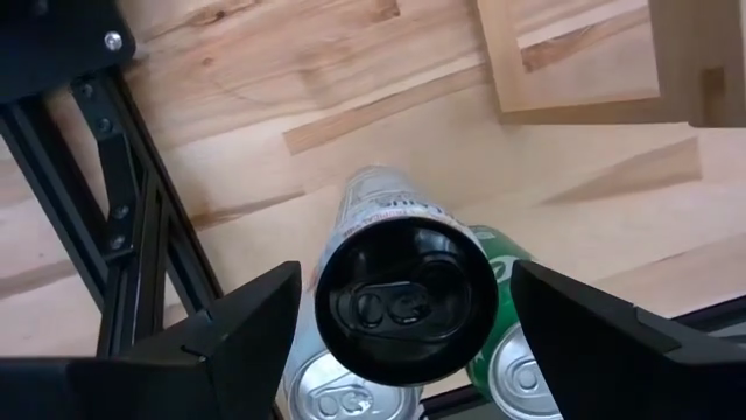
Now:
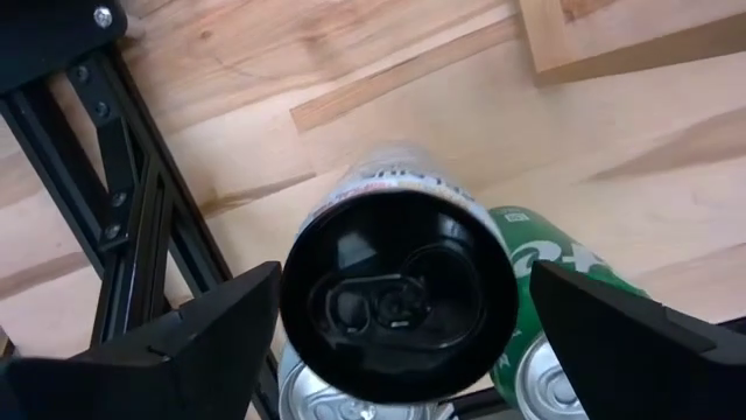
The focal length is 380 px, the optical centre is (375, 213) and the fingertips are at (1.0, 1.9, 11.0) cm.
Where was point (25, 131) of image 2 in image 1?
[19, 142]
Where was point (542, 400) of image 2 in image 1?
[509, 387]
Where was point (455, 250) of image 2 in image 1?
[452, 262]
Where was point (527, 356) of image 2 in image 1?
[498, 349]
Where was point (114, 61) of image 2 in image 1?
[117, 80]
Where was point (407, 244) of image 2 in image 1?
[415, 258]
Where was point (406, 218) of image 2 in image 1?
[415, 238]
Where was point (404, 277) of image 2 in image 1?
[413, 284]
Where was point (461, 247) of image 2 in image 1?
[455, 261]
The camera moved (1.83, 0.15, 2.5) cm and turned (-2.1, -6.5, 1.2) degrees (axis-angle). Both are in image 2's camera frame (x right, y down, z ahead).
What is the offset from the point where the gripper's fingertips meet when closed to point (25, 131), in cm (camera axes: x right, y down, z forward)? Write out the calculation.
Same point in image 1: (19, 142)
Lens distortion: small
With the camera's turn undone = (19, 142) rotated by (2.1, 6.5, -1.2) degrees = (89, 141)
Parallax in x = 89 - 25 = 64 px
Pixels from centre = 89 - 375 = -286 px
Depth = (focal length · move right - pixels from centre · move ahead) / parallax = (380 · 1.83 - (-286) · 2.5) / 64 = (695.4 - (-715)) / 64 = 1410.4 / 64 = 22.0 cm
Right of the camera ≈ -20.6 cm
Down from the camera ≈ -4.8 cm
From the fingertips = (right, down, depth) - fingertips = (-20.6, -4.8, 22.0) - (1.0, 1.9, 11.0) = (-21.6, -6.7, 11.0) cm
Is that point where the fingertips would close? no
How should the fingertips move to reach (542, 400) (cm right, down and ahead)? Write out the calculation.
Same point in image 1: (509, 387)
Lens distortion: small
With the camera's turn undone = (509, 387) rotated by (2.1, 6.5, -1.2) degrees = (561, 375)
Parallax in y = 375 - 400 = -25 px
Pixels from centre = 375 - 213 = 162 px
Depth = (focal length · move down - pixels from centre · move ahead) / parallax = (380 · 0.15 - 162 · 2.5) / (-25) = (57 - 405) / (-25) = -348 / (-25) = 13.9 cm
Right of the camera ≈ 6.2 cm
Down from the camera ≈ 7.0 cm
From the fingertips = (right, down, depth) - fingertips = (6.2, 7.0, 13.9) - (1.0, 1.9, 11.0) = (5.2, 5.1, 2.9) cm
Is that point where the fingertips would close? no
